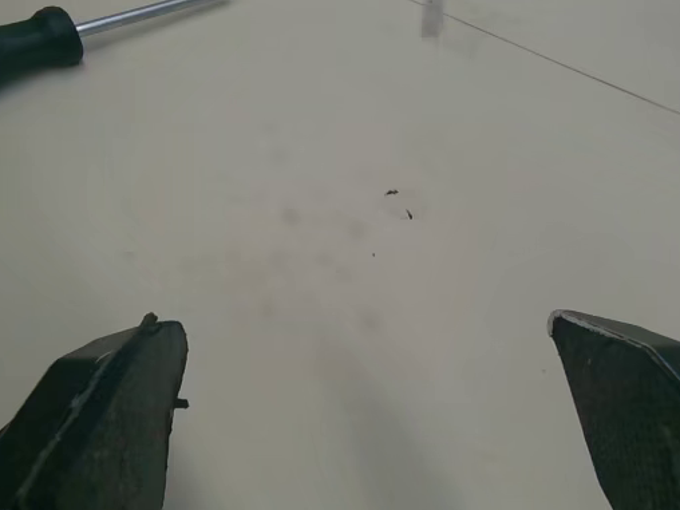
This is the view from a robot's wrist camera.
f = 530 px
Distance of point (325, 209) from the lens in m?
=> about 0.186 m
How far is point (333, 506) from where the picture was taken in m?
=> about 0.134 m
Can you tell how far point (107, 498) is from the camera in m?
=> about 0.062 m
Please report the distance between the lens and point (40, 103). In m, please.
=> about 0.191 m
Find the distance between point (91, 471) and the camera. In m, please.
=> about 0.059 m
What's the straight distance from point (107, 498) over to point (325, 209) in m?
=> about 0.134 m
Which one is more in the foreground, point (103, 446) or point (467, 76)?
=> point (103, 446)
